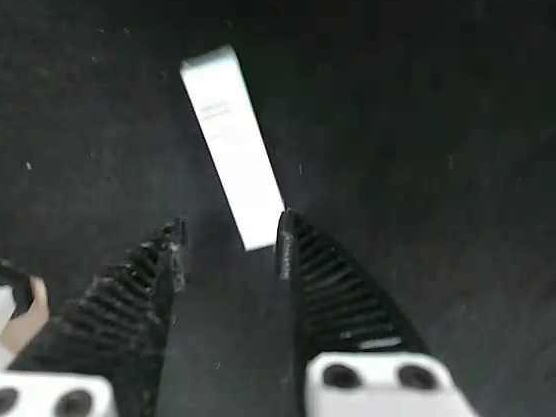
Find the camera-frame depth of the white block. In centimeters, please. 14.1
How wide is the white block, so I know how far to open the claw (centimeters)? 1.7
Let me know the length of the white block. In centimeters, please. 6.8
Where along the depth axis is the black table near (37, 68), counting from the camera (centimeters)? 13.3
